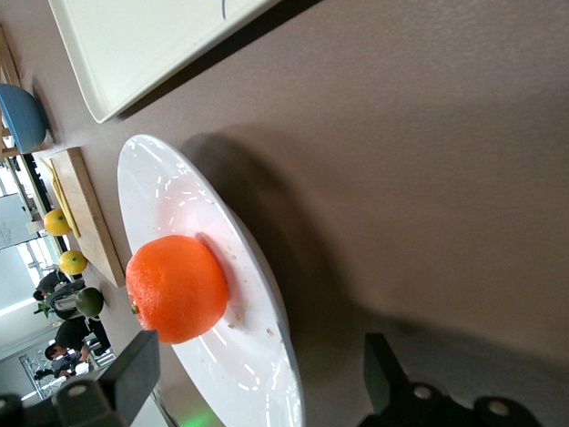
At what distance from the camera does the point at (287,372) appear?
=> 205 mm
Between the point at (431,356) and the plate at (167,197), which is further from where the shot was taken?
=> The plate at (167,197)
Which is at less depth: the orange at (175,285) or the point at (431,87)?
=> The point at (431,87)
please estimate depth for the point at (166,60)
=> 214 mm
